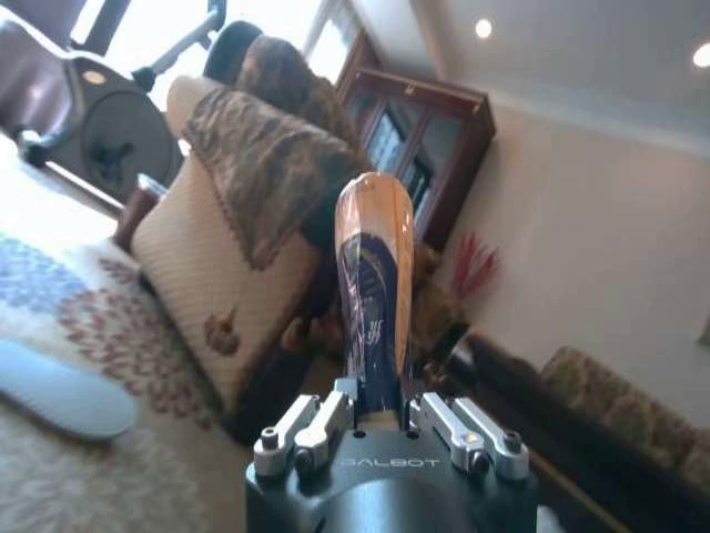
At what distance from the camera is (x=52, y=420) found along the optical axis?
625mm

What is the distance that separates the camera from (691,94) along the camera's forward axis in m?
2.522

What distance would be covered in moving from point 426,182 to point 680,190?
179.4 centimetres

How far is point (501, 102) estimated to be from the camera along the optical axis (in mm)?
3398

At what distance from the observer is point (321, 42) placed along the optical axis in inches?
149.62

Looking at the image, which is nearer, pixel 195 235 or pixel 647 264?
pixel 195 235

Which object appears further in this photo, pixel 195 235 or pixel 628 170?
pixel 628 170

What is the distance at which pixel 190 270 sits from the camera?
3.934ft

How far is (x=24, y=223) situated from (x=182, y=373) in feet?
2.205

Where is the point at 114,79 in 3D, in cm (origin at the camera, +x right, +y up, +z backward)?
(-134.7, 78.5, -196.4)

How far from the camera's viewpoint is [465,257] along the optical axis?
306.9 cm

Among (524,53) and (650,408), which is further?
(524,53)

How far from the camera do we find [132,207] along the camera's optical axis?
62.72 inches

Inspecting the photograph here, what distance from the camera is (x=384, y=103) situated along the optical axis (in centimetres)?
367.0

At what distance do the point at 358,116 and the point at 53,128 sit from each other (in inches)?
100.37

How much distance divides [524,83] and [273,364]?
3221mm

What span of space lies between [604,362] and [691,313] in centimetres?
54.8

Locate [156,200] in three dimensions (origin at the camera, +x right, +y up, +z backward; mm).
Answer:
(-906, 234, -1599)

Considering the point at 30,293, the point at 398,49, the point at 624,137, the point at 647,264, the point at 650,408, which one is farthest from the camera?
the point at 398,49

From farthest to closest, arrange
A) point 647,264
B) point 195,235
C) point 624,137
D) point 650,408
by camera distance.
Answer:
point 624,137 → point 647,264 → point 650,408 → point 195,235

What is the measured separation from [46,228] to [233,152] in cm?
79.4

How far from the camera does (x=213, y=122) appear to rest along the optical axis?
1102mm

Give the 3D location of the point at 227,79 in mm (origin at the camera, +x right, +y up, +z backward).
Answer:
(-529, 572, -1435)
